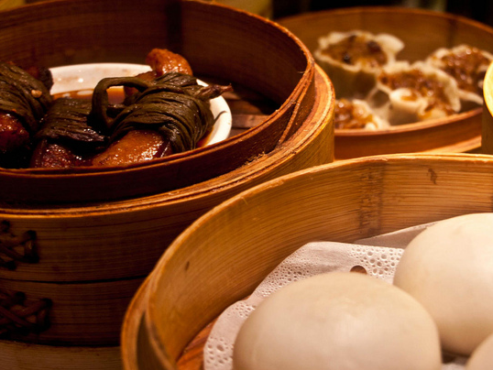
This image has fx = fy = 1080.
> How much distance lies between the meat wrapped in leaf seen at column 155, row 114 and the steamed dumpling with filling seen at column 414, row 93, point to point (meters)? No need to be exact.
~0.23 m.
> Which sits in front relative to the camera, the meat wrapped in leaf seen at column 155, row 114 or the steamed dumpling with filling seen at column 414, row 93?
The meat wrapped in leaf.
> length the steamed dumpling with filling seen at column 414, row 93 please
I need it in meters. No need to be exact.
~0.05 m.
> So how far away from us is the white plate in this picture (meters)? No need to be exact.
~0.46 m.
